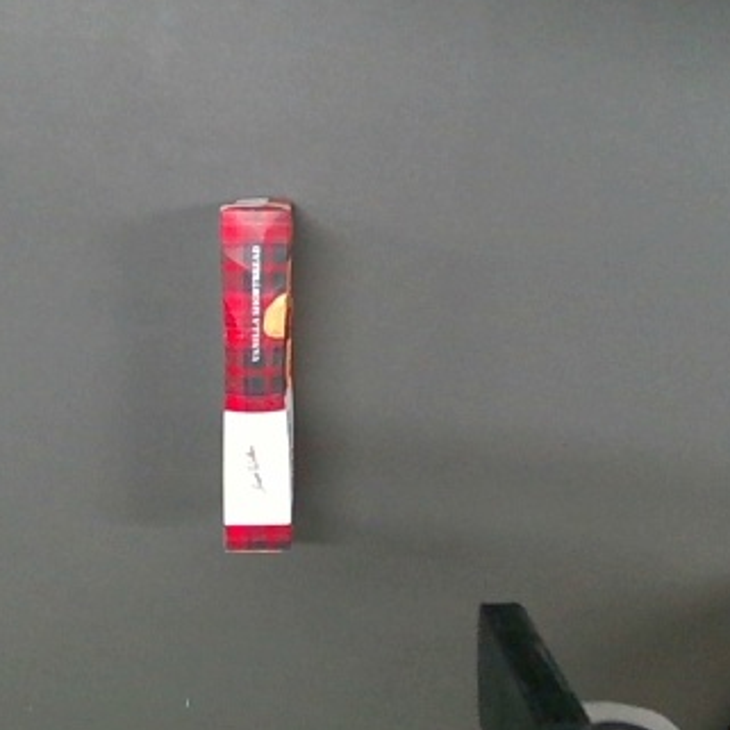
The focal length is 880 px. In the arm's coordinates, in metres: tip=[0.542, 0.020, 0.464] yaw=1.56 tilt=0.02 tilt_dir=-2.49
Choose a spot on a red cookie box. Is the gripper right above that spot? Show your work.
Red cookie box: pixel (255, 369)
Spot straight below the gripper: (263, 325)
Error right in the image ≈ -0.005 m
Error up in the image ≈ -0.027 m
Image right, in the arm's axes = (cos(yaw), sin(yaw)) = (cos(1.56), sin(1.56)) = (0.011, 1.000)
Image up, in the arm's axes = (-sin(yaw), cos(yaw)) = (-1.000, 0.011)
Move = error right × image right + error up × image up = -0.005 × (0.011, 1.000) + (-0.027) × (-1.000, 0.011) = (0.027, -0.005) m
Target = tip + move = (0.542, 0.020) + (0.027, -0.005) = (0.569, 0.015) m
Distance to move = √(0.027² + (-0.005)²) = 0.027 m
Lined up (within 0.02 m)? 0.027 ≥ 0.02, so no
